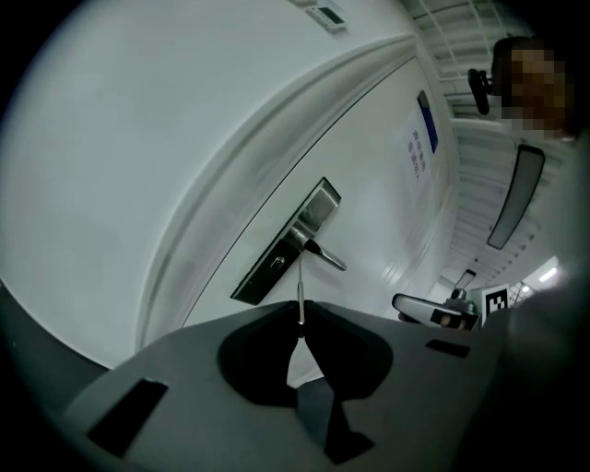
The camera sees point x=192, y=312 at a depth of 23.7 cm.
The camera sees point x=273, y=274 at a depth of 28.4 cm.
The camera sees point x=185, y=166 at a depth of 15.0 cm.
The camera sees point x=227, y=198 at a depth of 18.9 cm.
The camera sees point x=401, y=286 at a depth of 78.7 cm.
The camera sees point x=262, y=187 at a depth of 21.9 cm.
